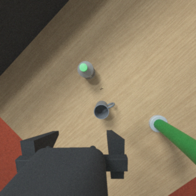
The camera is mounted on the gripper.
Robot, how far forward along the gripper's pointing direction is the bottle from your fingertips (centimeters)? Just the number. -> 27.7
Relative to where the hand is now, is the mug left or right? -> right
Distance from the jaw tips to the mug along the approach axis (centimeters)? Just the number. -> 41.0
